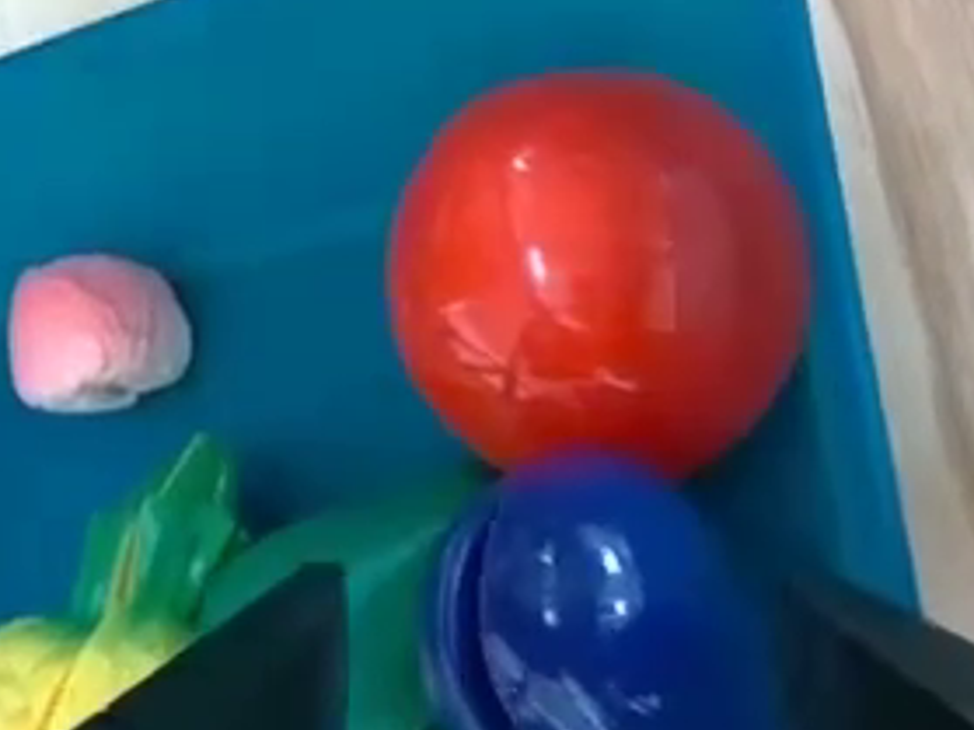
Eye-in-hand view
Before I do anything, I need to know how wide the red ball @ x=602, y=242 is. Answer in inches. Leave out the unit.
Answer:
2.0
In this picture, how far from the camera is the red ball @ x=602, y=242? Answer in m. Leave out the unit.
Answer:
0.131
